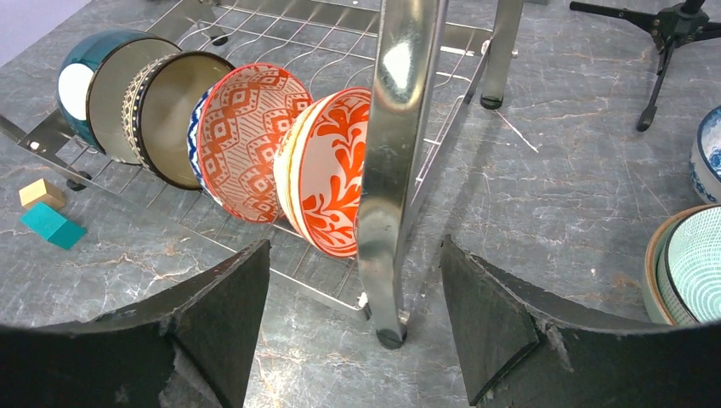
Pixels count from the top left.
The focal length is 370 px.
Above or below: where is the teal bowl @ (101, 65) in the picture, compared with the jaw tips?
above

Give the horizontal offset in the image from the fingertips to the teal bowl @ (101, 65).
19 centimetres left

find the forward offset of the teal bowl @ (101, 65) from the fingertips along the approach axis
~17 centimetres

